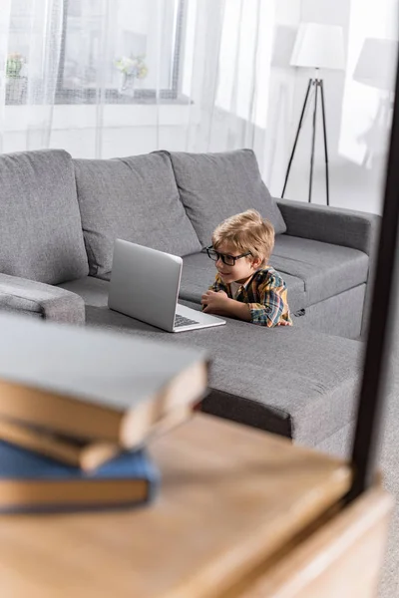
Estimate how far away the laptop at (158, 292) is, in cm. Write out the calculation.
Edges: (109, 287), (226, 322)
Real size ≈ 36.7 cm
Size in pixels = √((226 − 109)² + (322 − 287)²) = 122 px
Focal length ≈ 870 px
Distance = focal length × real size ÷ size in pixels = 870 × 36.7 ÷ 122 = 261.7 cm
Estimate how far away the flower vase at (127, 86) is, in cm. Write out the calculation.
Edges: (129, 74), (126, 96)
Real size ≈ 11.0 cm
Size in pixels = √((129 − 126)² + (96 − 74)²) = 22 px
Distance = focal length × real size ÷ size in pixels = 870 × 11.0 ÷ 22 = 435.0 cm
